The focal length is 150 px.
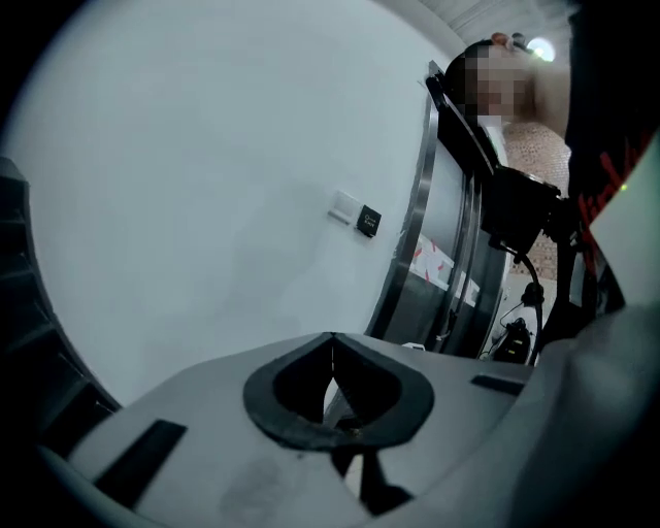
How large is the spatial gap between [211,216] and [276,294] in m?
0.27

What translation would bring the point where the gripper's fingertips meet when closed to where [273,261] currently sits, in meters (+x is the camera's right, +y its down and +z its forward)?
(-0.160, -0.056, 0.295)

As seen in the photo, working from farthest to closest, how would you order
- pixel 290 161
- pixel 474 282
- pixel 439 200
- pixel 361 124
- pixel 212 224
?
1. pixel 474 282
2. pixel 439 200
3. pixel 361 124
4. pixel 290 161
5. pixel 212 224

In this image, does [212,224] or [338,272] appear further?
[338,272]

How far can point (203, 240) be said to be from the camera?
1.066 ft

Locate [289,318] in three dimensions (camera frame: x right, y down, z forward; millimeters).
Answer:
(-121, 164, 435)

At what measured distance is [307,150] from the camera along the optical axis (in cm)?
40.4

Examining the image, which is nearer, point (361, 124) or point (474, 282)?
point (361, 124)

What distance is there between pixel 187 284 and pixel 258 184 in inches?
12.66

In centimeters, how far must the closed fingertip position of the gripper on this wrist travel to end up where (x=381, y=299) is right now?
48.0

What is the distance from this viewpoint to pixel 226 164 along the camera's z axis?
32.1 cm

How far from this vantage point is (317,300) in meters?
0.47

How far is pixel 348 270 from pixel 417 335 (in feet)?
2.88

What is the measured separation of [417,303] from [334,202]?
0.84m

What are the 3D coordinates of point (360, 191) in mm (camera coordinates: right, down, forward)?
(100, -238, 488)

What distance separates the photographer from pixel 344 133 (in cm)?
44.2

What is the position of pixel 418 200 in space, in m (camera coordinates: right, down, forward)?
(0.352, -0.249, 0.554)

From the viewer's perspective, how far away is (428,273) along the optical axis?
930 mm

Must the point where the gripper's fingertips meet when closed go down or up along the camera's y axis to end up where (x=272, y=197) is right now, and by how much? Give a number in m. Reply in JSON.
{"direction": "up", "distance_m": 0.227}

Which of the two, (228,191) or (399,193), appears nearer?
(228,191)

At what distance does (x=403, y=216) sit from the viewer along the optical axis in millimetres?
572

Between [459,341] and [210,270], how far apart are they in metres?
2.11

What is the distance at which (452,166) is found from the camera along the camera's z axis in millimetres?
998

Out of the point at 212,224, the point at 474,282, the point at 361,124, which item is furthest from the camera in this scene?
the point at 474,282

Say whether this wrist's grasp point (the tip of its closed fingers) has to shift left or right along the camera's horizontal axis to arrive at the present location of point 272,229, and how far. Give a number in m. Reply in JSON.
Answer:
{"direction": "left", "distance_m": 0.161}

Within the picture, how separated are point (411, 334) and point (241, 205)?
1.16m

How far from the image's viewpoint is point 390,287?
53.7 cm
